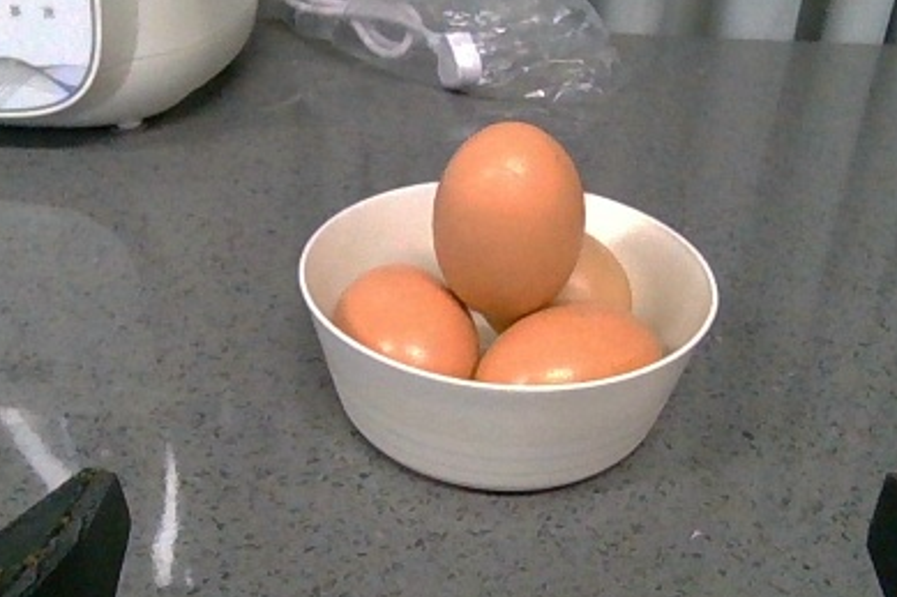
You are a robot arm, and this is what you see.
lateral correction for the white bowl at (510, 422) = right
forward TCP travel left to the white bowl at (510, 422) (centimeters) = 10.3
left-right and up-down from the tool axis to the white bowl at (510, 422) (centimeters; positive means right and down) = 1.7, 7.0
